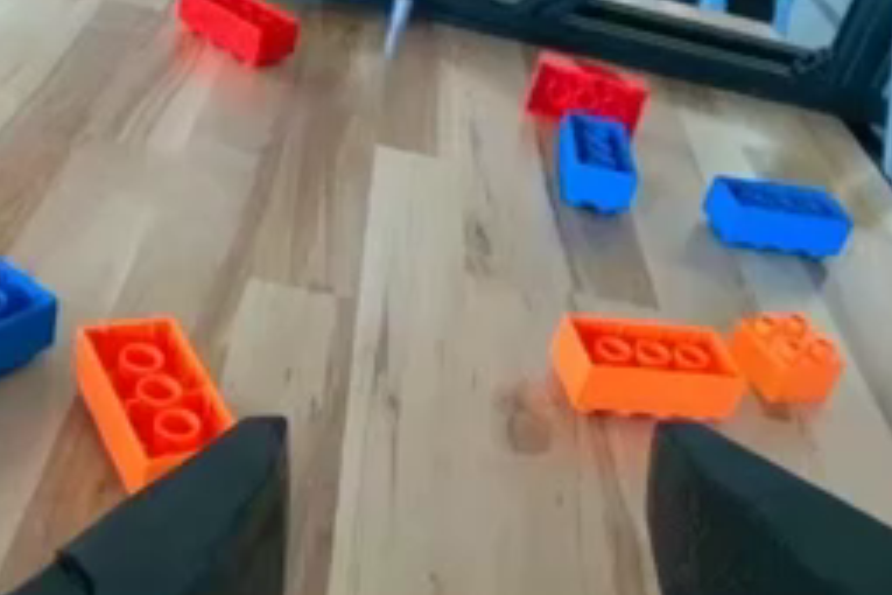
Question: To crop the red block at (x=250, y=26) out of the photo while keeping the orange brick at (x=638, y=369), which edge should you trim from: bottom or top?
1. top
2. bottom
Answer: 1

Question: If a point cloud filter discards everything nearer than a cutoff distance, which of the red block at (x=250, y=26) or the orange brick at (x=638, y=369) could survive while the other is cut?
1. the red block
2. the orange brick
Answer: 1

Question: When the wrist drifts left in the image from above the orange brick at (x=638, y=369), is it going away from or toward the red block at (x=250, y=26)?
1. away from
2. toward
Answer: 2

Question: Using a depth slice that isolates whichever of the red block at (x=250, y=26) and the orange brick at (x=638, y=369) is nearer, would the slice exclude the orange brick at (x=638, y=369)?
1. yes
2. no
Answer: 2

